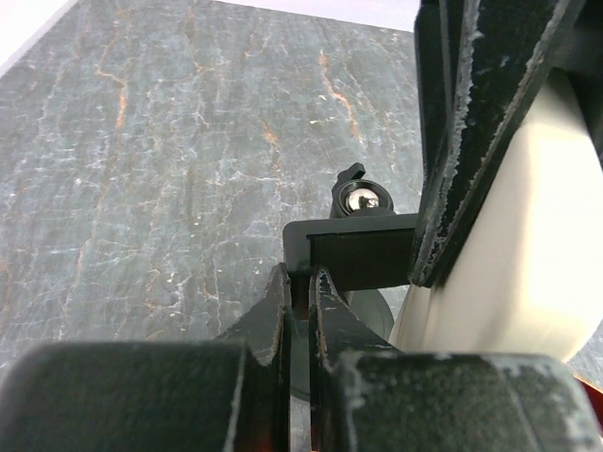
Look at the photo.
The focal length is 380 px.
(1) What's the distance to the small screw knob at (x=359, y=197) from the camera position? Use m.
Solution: 0.168 m, roughly.
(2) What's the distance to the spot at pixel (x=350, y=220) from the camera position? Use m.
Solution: 0.143 m, roughly.
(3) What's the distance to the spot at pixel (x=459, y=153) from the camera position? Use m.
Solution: 0.071 m, roughly.
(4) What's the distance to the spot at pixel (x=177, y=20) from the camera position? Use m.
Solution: 0.545 m, roughly.
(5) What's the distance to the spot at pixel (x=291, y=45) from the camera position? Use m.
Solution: 0.529 m, roughly.
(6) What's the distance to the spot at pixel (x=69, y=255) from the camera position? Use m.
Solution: 0.335 m, roughly.
